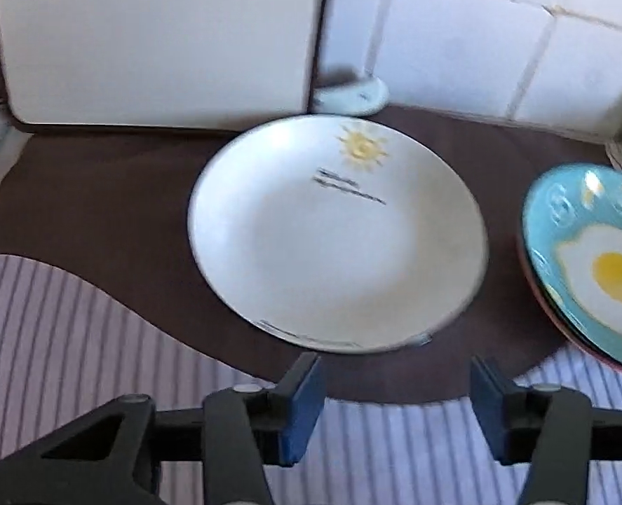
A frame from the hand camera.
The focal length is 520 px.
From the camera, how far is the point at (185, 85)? It's about 38.8 cm away.
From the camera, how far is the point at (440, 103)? It's about 48.1 cm away.
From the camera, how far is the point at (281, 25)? It's about 35.4 cm away.
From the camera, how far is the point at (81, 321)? It's about 32.4 cm away.
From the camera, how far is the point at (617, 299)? It's about 35.8 cm away.
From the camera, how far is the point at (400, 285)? It's about 35.8 cm away.
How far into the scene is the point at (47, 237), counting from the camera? Its depth is about 35.5 cm.
